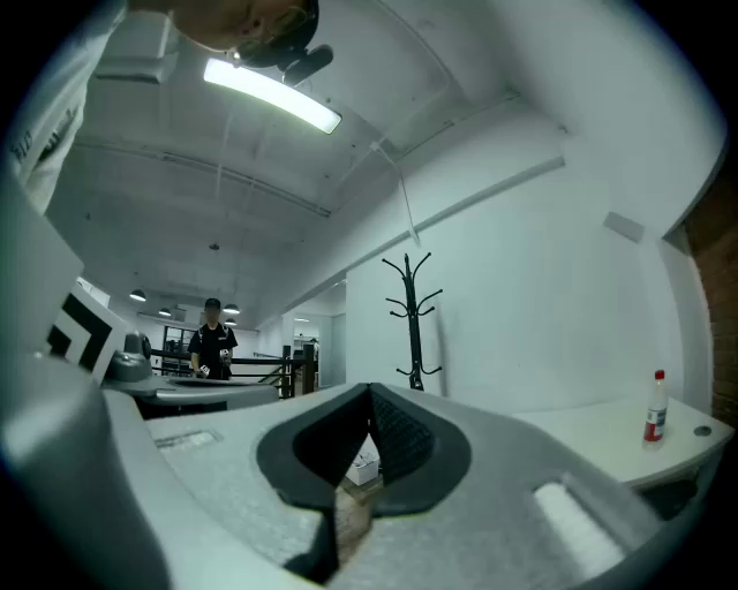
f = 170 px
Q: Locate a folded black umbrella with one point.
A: not found
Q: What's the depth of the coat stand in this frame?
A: ~0.99 m
